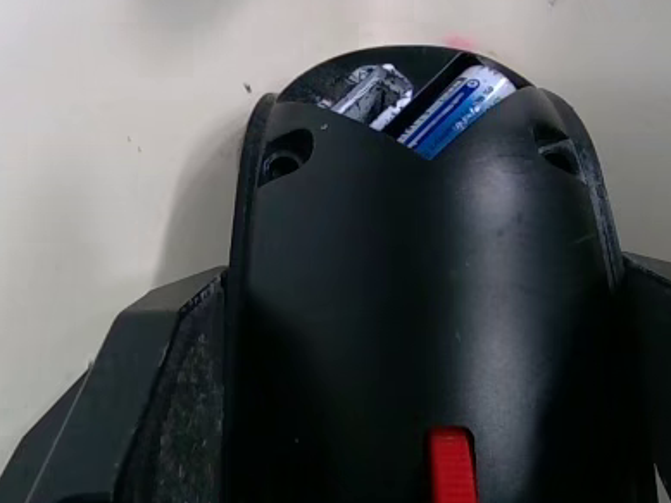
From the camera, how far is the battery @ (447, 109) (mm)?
102
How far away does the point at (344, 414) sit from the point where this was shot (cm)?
8.1
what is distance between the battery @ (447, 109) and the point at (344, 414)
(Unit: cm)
4.8
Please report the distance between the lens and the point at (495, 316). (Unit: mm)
85
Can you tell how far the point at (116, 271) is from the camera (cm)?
12.0
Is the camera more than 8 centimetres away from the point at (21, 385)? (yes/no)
Yes.
